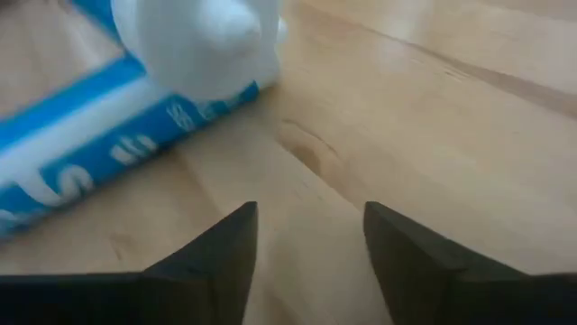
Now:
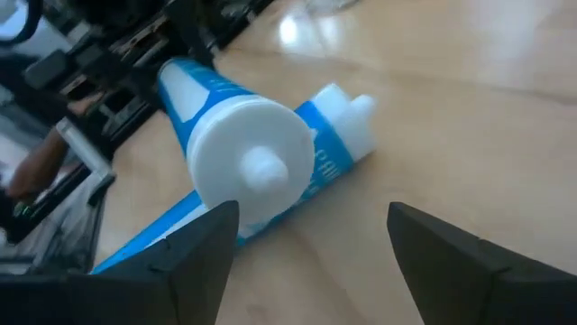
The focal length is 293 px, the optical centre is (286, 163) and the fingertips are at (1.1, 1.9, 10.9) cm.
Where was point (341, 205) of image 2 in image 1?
[236, 136]
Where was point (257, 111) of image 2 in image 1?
out of view
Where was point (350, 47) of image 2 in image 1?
out of view
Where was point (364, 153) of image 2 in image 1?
[268, 85]
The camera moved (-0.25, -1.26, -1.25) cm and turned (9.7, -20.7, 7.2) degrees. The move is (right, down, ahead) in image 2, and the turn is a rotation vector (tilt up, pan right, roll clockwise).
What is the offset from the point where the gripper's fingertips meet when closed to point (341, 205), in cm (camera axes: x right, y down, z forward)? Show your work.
Same point in image 1: (236, 136)
Lens distortion: small
Without the rotation = (236, 136) rotated by (-9.7, 20.7, -7.2) degrees = (343, 186)
Disparity in y = 186 - 205 = -19 px
Pixels from centre = 186 - 163 = 23 px
Depth = (focal length * move down - pixels from centre * move ahead) / disparity = (293 * (-1.26) - 23 * (-1.25)) / (-19) = (-369.18 - (-28.75)) / (-19) = -340.43 / (-19) = 17.9 cm
Right of the camera = (x - centre x) * depth / focal length = (341 - 286) * 17.9 / 293 = 3.4 cm
Down from the camera = (y - centre y) * depth / focal length = (205 - 163) * 17.9 / 293 = 2.6 cm
Offset = (right, down, depth) - fingertips = (3.4, 2.6, 17.9) - (1.1, 1.9, 10.9) = (2.3, 0.7, 7.0) cm
Would closing now pinch that exact spot? no
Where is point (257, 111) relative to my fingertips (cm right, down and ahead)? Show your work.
Same point in image 1: out of view, so can't triangulate
Depth by eye: about 10.4 cm
Right of the camera = (x - centre x) * depth / focal length = (257 - 286) * 10.4 / 293 = -1.0 cm
Down from the camera = (y - centre y) * depth / focal length = (111 - 163) * 10.4 / 293 = -1.8 cm
Offset = (right, down, depth) - fingertips = (-1.0, -1.8, 10.4) - (1.1, 1.9, 10.9) = (-2.1, -3.7, -0.5) cm
Would closing now pinch that exact spot? no
